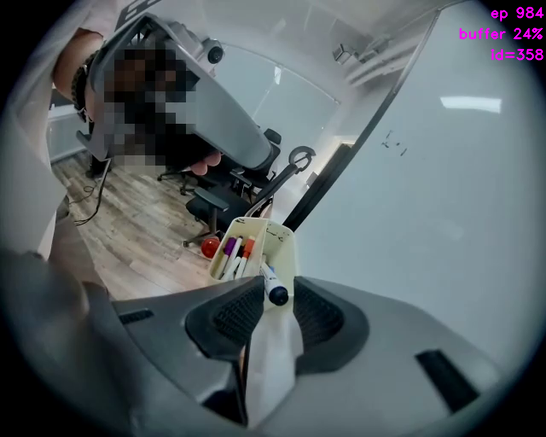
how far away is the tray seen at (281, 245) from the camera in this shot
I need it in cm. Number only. 23.5
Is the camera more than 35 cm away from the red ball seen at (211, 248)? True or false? false
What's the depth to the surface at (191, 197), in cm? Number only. 152.9
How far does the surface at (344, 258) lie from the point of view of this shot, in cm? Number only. 11.0
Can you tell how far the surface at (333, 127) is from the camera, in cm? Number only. 196.7
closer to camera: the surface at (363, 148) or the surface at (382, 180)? surface at (382, 180)
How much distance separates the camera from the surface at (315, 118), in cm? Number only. 190.4
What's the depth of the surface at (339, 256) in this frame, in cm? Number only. 11.6
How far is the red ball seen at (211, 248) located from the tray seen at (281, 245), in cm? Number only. 12.3
